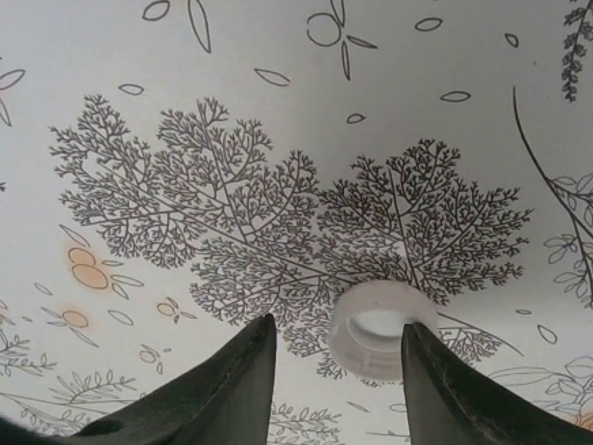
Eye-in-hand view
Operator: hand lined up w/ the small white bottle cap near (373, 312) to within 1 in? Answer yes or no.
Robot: Yes
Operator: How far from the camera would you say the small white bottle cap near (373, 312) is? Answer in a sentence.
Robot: Its depth is about 5.7 in.
